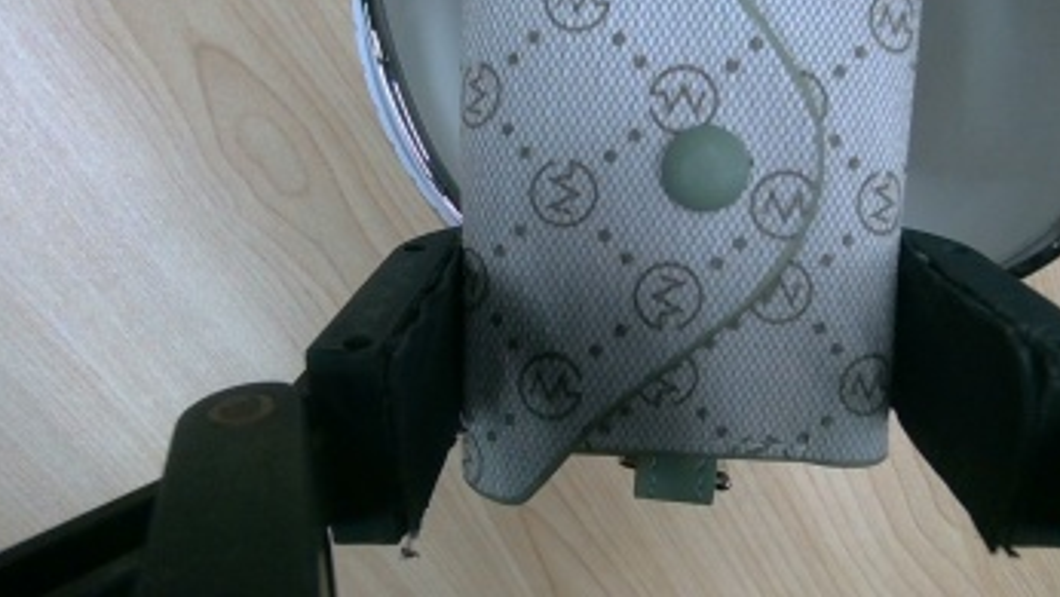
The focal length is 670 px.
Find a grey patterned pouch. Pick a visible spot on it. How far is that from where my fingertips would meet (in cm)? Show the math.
Where the fingertips would meet: at (670, 267), depth ≈ 11.2 cm
Grey patterned pouch: at (681, 169), depth ≈ 8.1 cm
Forward = object depth − fingertip depth = 8.1 − 11.2 = -3.1 cm
Right of the fingertips ≈ -0.1 cm
Down from the fingertips ≈ -1.4 cm
Total distance = √(forward² + right² + down²) = √((-3.1)² + (-0.1)² + (-1.4)²) = 3.4 cm
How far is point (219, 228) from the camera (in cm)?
18.1
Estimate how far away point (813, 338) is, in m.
0.085
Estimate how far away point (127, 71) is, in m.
0.169
